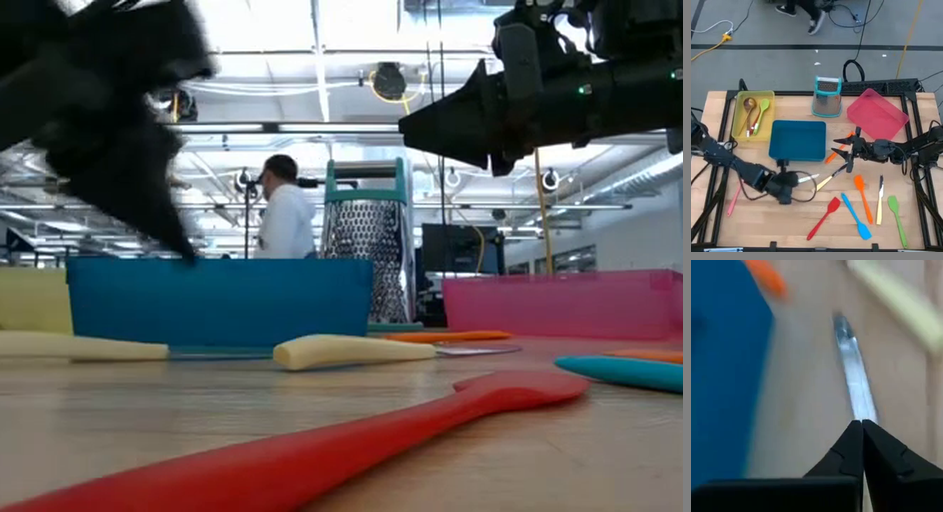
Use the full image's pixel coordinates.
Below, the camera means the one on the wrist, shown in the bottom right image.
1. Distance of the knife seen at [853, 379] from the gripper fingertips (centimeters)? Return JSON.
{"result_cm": 6.6}
